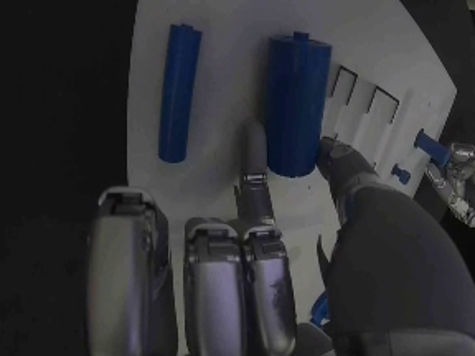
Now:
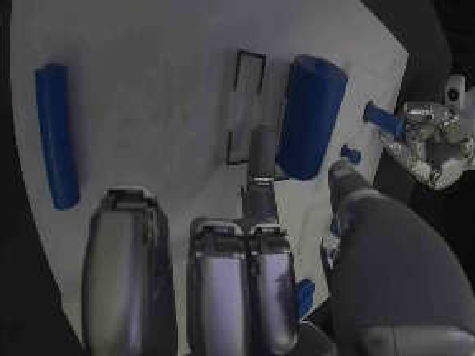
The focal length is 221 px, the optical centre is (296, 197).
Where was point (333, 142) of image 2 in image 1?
[387, 160]
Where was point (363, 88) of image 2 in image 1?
[418, 116]
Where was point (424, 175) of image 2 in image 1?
[462, 212]
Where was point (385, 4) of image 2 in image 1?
[444, 43]
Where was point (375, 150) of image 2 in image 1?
[419, 173]
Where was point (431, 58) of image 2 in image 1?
[474, 100]
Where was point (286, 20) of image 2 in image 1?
[371, 41]
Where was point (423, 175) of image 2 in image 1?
[460, 212]
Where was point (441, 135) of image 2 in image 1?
out of view
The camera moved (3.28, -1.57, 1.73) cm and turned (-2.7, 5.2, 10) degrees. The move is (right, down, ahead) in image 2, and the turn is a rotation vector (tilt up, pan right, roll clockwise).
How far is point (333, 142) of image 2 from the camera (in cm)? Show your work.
In image 1: (387, 160)
Lens distortion: too large to triangulate
Depth by eye ≈ 21.3 cm
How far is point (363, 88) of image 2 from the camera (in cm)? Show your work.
In image 1: (418, 116)
Lens distortion: too large to triangulate
Depth by eye ≈ 21.4 cm
